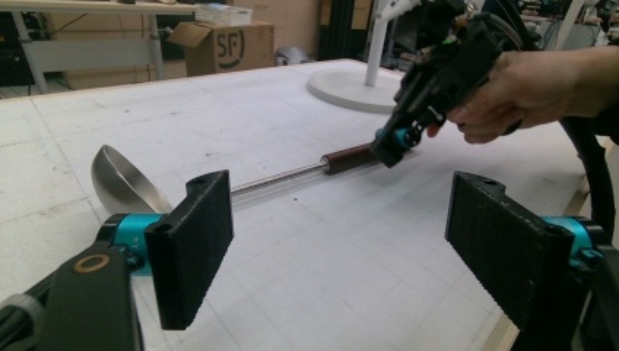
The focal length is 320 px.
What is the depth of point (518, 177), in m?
0.327
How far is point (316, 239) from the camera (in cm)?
22.1
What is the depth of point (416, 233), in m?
0.237
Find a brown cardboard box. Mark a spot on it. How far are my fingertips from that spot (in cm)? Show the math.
Where the fingertips would meet: pixel (336, 196), depth ≈ 11.4 cm
Brown cardboard box: pixel (224, 48), depth ≈ 175.0 cm
Forward = object depth − fingertip depth = 175.0 − 11.4 = 163.6 cm
Right of the fingertips ≈ -48.4 cm
Down from the fingertips ≈ -70.7 cm
Straight-line distance = √(forward² + right² + down²) = √(163.6² + (-48.4)² + (-70.7)²) = 184.7 cm
